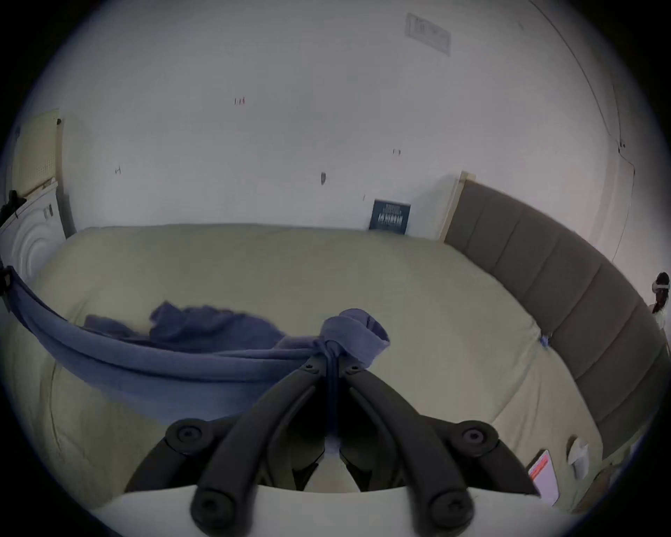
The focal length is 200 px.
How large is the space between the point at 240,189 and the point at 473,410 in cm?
90.9

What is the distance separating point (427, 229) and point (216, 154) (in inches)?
35.81

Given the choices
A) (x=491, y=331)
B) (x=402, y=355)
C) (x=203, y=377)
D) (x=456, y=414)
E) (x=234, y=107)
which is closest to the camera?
(x=203, y=377)

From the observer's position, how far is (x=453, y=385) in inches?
11.04

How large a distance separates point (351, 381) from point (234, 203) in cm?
77.8

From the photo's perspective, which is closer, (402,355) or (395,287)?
(402,355)

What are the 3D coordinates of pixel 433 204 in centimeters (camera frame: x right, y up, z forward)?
(41.1, 27.1, 73.9)

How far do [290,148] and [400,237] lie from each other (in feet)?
1.84

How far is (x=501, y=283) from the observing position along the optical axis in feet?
1.76

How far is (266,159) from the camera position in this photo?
0.60 m

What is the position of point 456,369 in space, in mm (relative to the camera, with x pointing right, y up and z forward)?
(236, -196, 309)

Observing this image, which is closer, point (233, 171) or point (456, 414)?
point (456, 414)

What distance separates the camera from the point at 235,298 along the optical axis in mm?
431

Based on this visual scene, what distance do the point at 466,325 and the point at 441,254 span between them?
41.4 centimetres

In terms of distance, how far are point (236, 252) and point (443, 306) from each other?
64.8cm

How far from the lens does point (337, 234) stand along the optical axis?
78.4cm

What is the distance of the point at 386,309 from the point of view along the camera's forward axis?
44.9 cm

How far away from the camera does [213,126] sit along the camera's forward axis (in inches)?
19.69

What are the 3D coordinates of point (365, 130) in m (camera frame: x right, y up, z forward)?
(0.101, 0.477, 0.571)

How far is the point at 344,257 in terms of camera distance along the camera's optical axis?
0.64 metres

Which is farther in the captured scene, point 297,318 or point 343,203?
point 343,203

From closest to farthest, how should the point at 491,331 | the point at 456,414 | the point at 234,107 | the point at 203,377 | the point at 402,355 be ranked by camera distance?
the point at 203,377 → the point at 456,414 → the point at 402,355 → the point at 491,331 → the point at 234,107

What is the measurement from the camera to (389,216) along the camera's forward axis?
0.76 m
